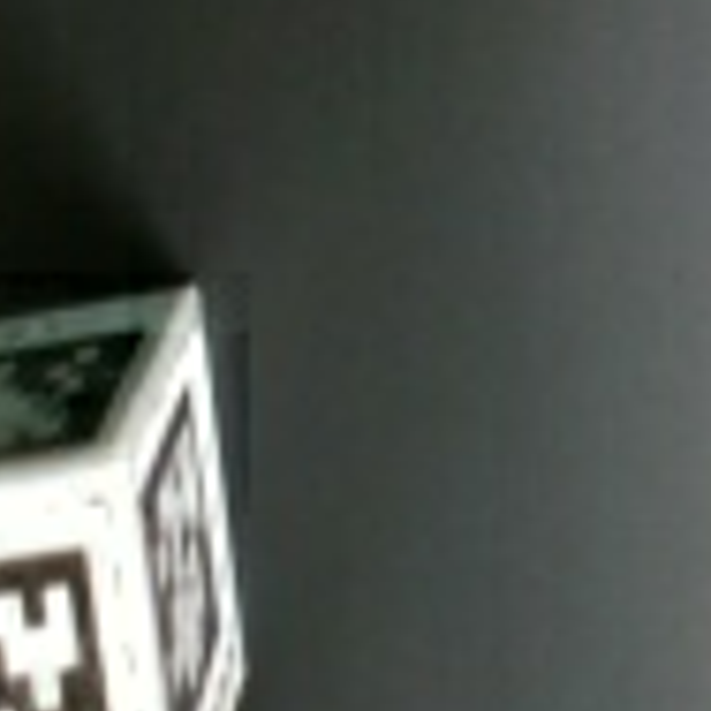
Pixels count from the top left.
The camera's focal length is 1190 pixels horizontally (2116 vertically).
(1) Camera distance of the spot at pixel (661, 170)?
[1] 14 centimetres
[2] 8 centimetres
[3] 5 centimetres
Solution: 1
(2) what is distance of the spot at pixel (313, 593) to the camera
[1] 8 centimetres
[2] 15 centimetres
Solution: 2
(3) Less than 7.4 centimetres from the camera: is that where the spot at pixel (170, 601) is?
[1] Yes
[2] No
Solution: 2
(4) Please report the distance between the lens and the spot at pixel (646, 200).
[1] 4 centimetres
[2] 14 centimetres
[3] 7 centimetres
[4] 26 centimetres
Solution: 2
